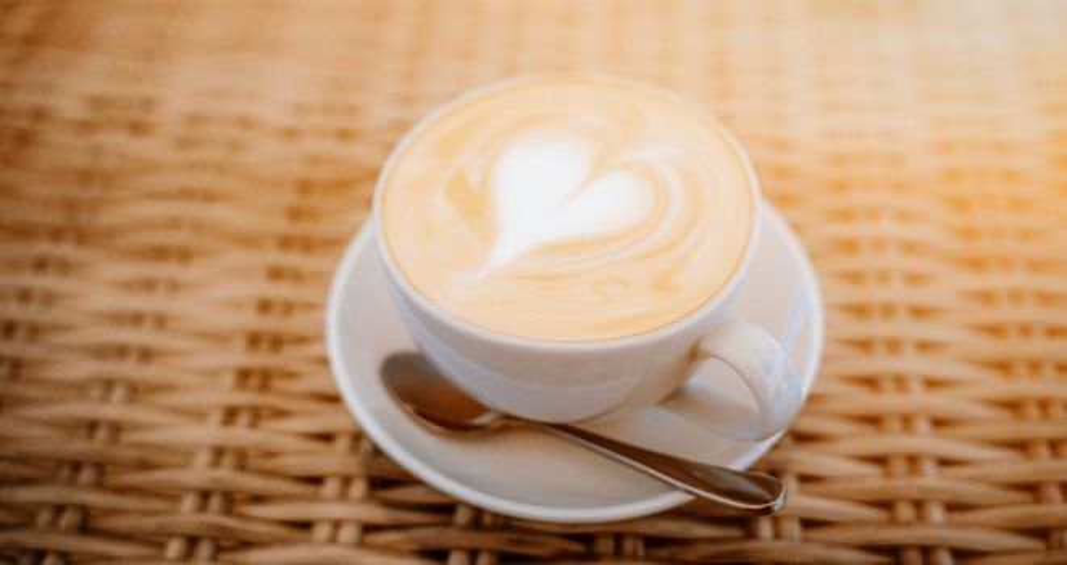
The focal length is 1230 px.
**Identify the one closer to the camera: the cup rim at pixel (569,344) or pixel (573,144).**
The cup rim at pixel (569,344), by the look of it.

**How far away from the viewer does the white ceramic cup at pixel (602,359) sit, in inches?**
Roughly 12.5 in from the viewpoint.

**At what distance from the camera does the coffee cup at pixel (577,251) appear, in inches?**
It's about 13.7 in away.

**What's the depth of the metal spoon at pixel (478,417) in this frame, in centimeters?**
It's about 36.1 cm away.

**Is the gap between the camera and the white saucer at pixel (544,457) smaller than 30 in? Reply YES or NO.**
YES.

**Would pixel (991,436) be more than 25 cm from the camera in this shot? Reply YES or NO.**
YES.

